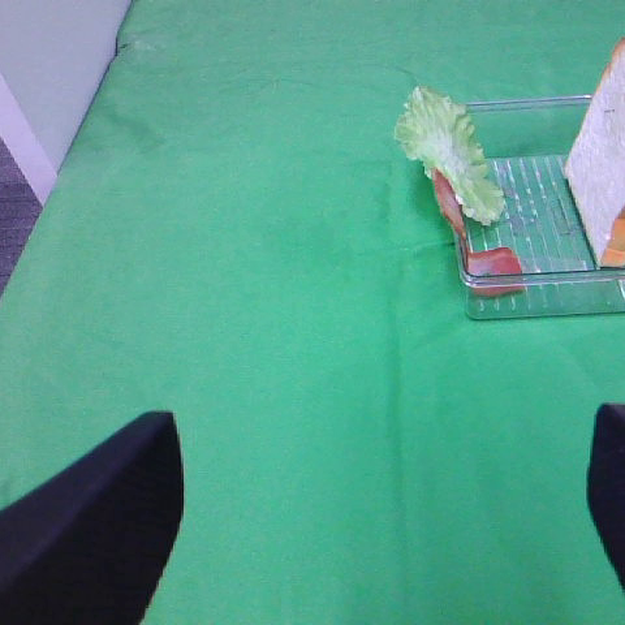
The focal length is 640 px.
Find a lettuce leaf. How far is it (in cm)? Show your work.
Pixel: (435, 129)
Endpoints: (407, 102), (503, 199)
Apparent size = sqrt((503 - 407)**2 + (199 - 102)**2) = 136 px
Actual size ~ 10.3 cm
Depth = focal length * actual size / apparent size = 640 * 10.3 / 136 = 48.5 cm
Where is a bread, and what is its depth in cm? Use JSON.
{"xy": [617, 166], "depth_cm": 43.2}
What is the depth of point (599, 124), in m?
0.461
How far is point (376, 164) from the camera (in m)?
0.554
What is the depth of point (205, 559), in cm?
34.6
